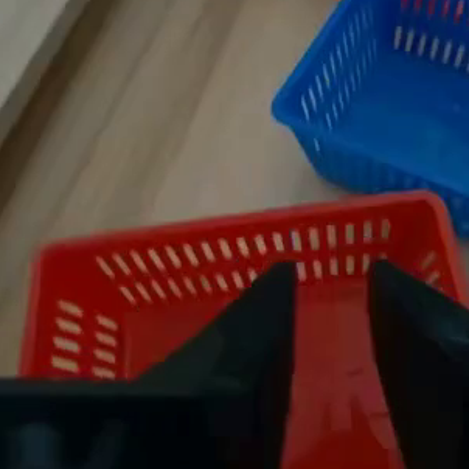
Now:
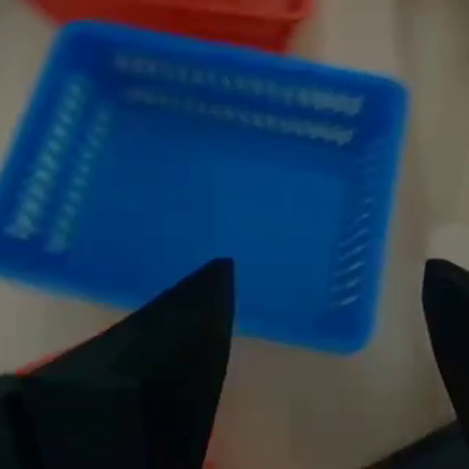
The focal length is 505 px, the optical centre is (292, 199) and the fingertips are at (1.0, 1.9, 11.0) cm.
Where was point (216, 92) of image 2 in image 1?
out of view
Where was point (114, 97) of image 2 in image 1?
[385, 36]
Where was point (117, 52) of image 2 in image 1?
out of view
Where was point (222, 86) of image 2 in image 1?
out of view
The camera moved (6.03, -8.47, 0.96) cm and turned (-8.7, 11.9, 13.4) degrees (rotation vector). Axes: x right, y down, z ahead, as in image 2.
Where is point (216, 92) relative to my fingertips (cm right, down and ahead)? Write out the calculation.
In image 1: out of view, so can't triangulate
Depth: about 24.4 cm
Right of the camera = (x - centre x) * depth / focal length = (216 - 292) * 24.4 / 505 = -3.7 cm
Down from the camera = (y - centre y) * depth / focal length = (92 - 199) * 24.4 / 505 = -5.2 cm
Offset = (right, down, depth) - fingertips = (-3.7, -5.2, 24.4) - (1.0, 1.9, 11.0) = (-4.7, -7.1, 13.4) cm
Between the fingers? no
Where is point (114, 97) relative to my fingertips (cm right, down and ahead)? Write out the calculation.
In image 1: (385, 36)
Lens distortion: small
Corrected for the turn = (385, 36) rotated by (8.7, -11.9, -13.4) degrees = (231, -57)
Disparity in y = -57 - 97 = -154 px
Pixels from centre = -57 - 199 = -256 px
Depth = (focal length * move down - pixels from centre * move ahead) / disparity = (505 * (-8.47) - (-256) * 0.96) / (-154) = (-4277.35 - (-245.76)) / (-154) = -4031.59 / (-154) = 26.2 cm
Right of the camera = (x - centre x) * depth / focal length = (114 - 292) * 26.2 / 505 = -9.2 cm
Down from the camera = (y - centre y) * depth / focal length = (97 - 199) * 26.2 / 505 = -5.3 cm
Offset = (right, down, depth) - fingertips = (-9.2, -5.3, 26.2) - (1.0, 1.9, 11.0) = (-10.2, -7.2, 15.2) cm
Between the fingers? no
